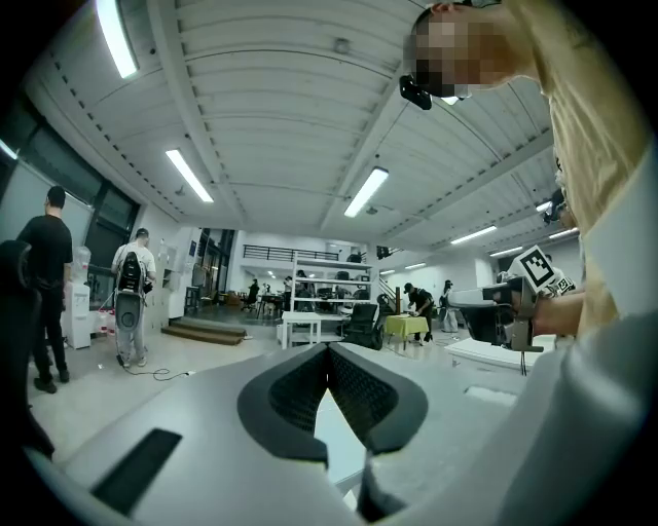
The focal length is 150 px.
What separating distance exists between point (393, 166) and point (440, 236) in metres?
3.49

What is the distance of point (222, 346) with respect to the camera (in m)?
2.47

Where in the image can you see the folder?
(334, 433)

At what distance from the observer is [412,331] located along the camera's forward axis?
315.6cm

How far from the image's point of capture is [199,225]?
347.7 centimetres

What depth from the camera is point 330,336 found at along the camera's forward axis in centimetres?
341.9

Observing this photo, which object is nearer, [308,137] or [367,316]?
[308,137]

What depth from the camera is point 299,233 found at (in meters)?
4.24

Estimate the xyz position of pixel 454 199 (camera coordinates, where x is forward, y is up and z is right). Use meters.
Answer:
(2.376, 1.222, 2.369)

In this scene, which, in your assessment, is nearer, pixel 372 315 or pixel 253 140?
pixel 253 140

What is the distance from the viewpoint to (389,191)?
8.708 feet

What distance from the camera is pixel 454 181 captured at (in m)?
2.08

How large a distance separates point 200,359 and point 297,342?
1951 millimetres

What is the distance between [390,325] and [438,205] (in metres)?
2.95

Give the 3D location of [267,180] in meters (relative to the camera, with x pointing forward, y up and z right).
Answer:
(2.451, 1.481, -1.111)

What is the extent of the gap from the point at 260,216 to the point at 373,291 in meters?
3.55

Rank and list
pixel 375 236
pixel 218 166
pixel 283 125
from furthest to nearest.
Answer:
1. pixel 375 236
2. pixel 218 166
3. pixel 283 125

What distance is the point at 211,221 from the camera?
3.54 m
